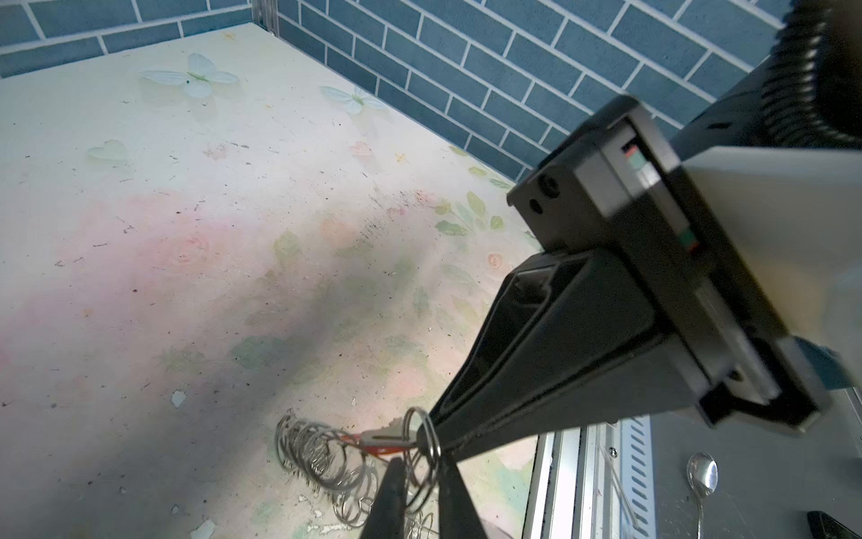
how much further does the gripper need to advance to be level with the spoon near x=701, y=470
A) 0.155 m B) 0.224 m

A

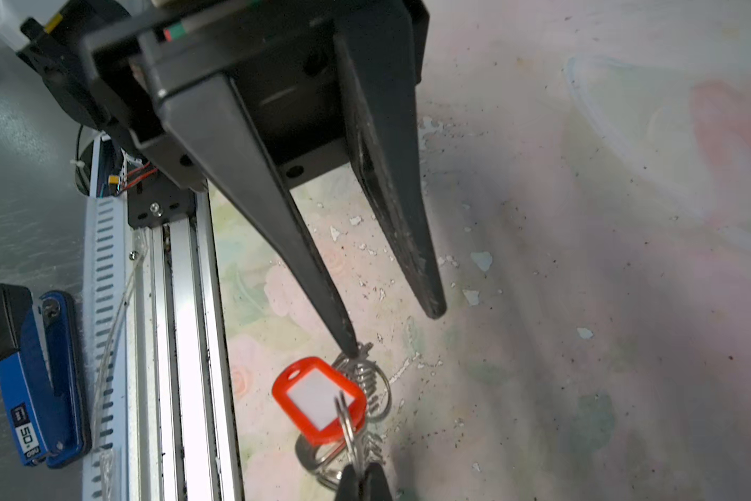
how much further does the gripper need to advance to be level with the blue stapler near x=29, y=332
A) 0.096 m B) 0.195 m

B

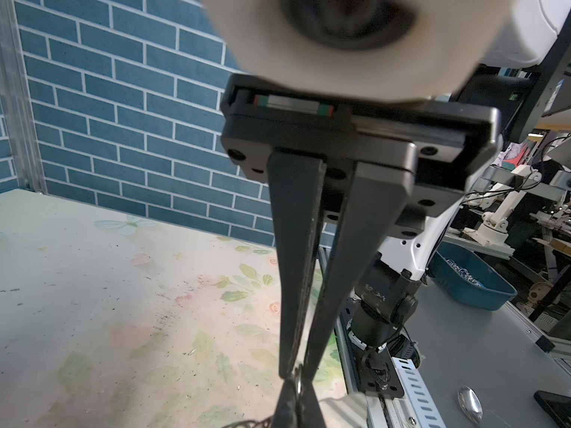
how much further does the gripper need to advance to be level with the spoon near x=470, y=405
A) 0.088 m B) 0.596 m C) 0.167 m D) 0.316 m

C

